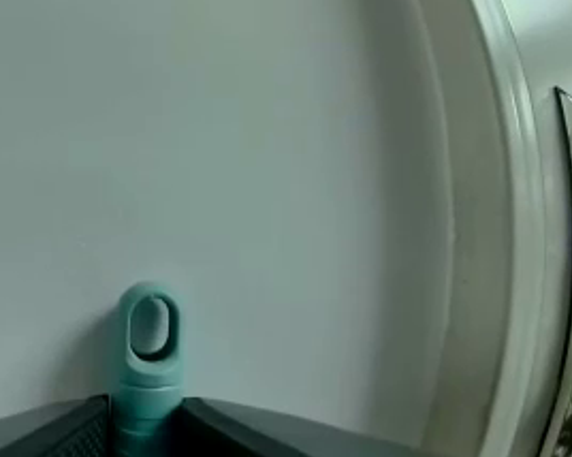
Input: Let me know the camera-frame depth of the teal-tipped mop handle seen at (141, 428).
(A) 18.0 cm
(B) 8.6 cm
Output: B
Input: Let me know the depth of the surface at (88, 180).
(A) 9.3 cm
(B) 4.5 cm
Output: A
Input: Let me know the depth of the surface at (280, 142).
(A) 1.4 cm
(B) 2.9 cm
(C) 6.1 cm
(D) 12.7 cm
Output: D
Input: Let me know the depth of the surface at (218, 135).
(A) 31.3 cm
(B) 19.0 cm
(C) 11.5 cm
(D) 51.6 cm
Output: C
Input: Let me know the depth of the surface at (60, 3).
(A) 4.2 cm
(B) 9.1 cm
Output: B
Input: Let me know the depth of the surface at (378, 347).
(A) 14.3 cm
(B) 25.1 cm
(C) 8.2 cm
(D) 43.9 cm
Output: A
